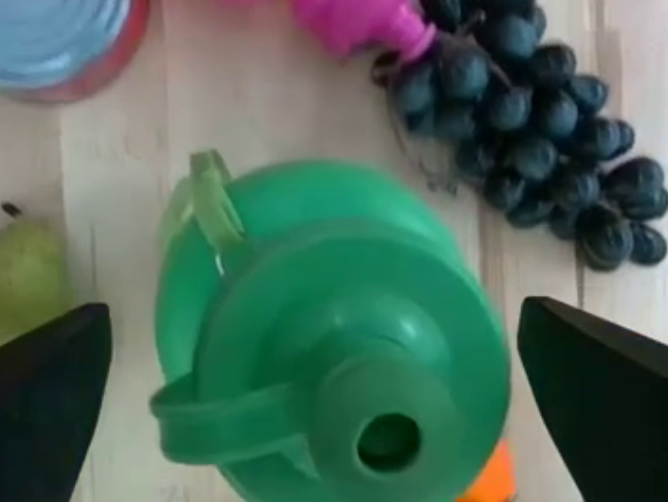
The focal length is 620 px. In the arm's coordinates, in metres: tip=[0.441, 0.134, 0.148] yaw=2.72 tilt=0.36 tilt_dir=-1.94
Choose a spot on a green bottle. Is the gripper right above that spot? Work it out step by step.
Green bottle: at (336, 357)
Going straight down, the gripper lands at: (333, 336)
Gap right in the picture ≈ 0.000 m
Gap up in the picture ≈ -0.001 m
Picture right, in the arm's axes = (cos(yaw), sin(yaw)) = (cos(2.72), sin(2.72)) = (-0.912, 0.409)
Picture up, in the arm's axes = (-sin(yaw), cos(yaw)) = (-0.409, -0.912)
Move = gap right × picture right + gap up × picture up = 0.000 × (-0.912, 0.409) + (-0.001) × (-0.409, -0.912) = (0.000, 0.001) m
Goal = tip + move = (0.441, 0.134) + (0.000, 0.001) = (0.441, 0.135) m
Distance to move = √(0.000² + 0.001²) = 0.001 m
Lined up (within 0.02 m)? 0.001 < 0.02, so yes
